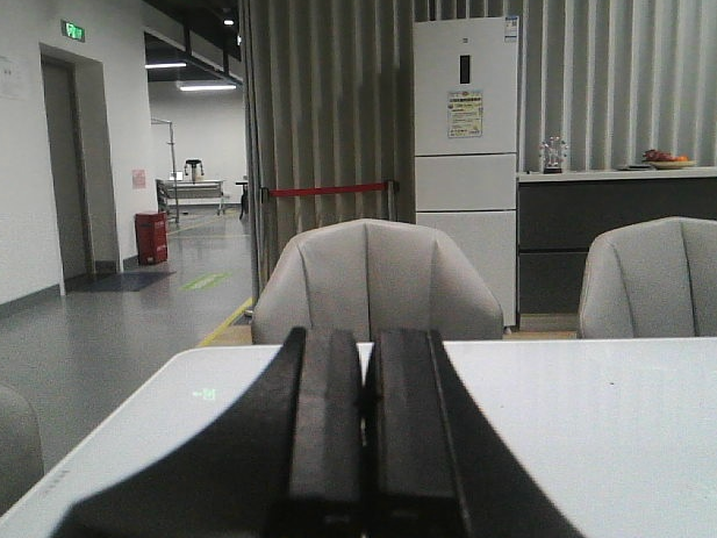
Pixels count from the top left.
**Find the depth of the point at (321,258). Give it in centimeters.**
118.6

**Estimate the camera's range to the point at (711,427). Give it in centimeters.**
61.2

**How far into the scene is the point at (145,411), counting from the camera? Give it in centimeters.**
71.4

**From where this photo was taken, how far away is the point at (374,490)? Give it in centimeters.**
7.5

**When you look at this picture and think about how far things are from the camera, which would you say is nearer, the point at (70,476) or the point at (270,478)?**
point at (270,478)

